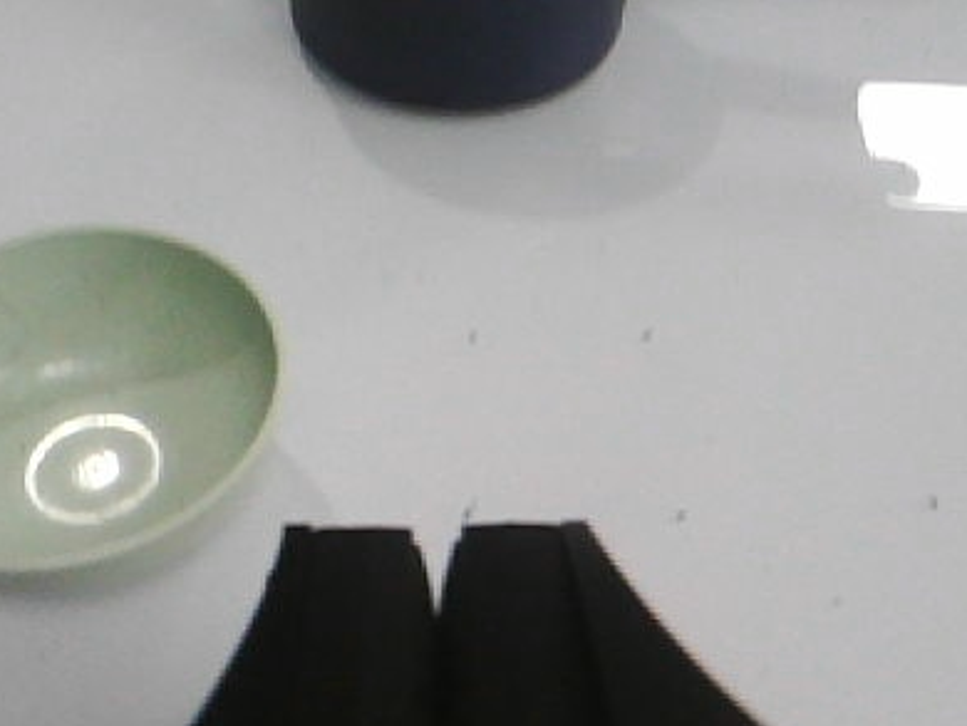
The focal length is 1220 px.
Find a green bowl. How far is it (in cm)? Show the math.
Position in the image: (60, 400)
Edge pixels: (16, 244), (95, 559)
Size in the image = sqrt((95 - 16)**2 + (559 - 244)**2) = 325 px
True size ~ 11.6 cm
Depth = focal length * true size / size in the image = 1220 * 11.6 / 325 = 43.5 cm
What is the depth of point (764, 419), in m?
0.449
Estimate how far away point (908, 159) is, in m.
0.551
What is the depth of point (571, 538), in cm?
11.0
